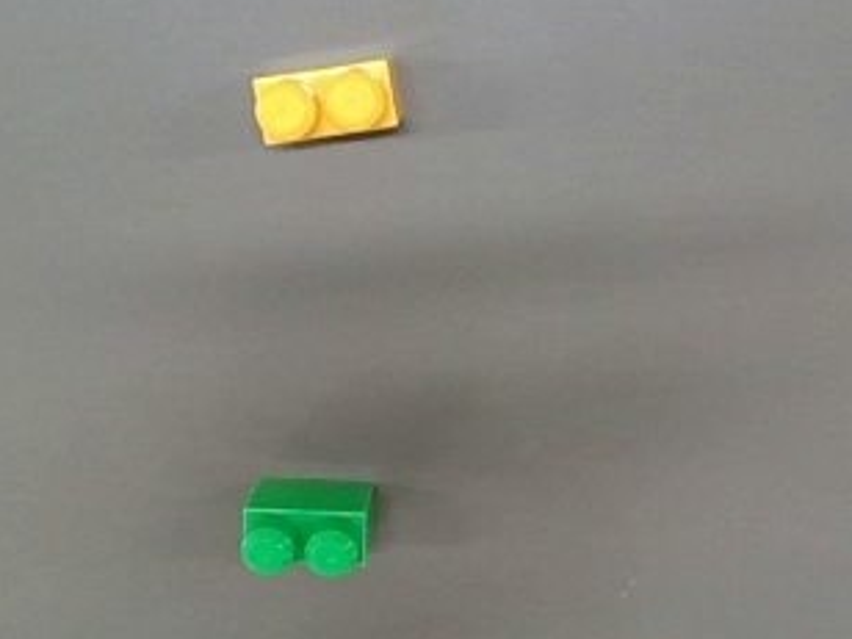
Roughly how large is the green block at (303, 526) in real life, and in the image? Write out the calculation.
Physical span ≈ 6.2 cm
Opposite edges: (245, 524), (370, 530)
Apparent span = √((370 − 245)² + (530 − 524)²) = 125 px
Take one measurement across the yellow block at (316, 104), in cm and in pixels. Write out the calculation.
Physical span ≈ 6.3 cm
Opposite edges: (255, 113), (395, 93)
Apparent span = √((395 − 255)² + (113 − 93)²) = 141 px
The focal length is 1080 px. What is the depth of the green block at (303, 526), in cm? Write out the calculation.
Depth = focal length × physical span ÷ apparent span = 1080 × 6.2 ÷ 125 = 53.6 cm
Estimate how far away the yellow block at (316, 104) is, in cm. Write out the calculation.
Depth = focal length × physical span ÷ apparent span = 1080 × 6.3 ÷ 141 = 48.3 cm
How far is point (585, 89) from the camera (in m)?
0.525
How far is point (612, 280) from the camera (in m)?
0.551
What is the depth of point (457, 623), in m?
0.601
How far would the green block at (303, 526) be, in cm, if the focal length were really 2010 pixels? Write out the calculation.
Depth = focal length × physical span ÷ apparent span = 2010 × 6.2 ÷ 125 = 99.7 cm
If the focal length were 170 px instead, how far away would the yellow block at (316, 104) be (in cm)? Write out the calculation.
Depth = focal length × physical span ÷ apparent span = 170 × 6.3 ÷ 141 = 7.6 cm
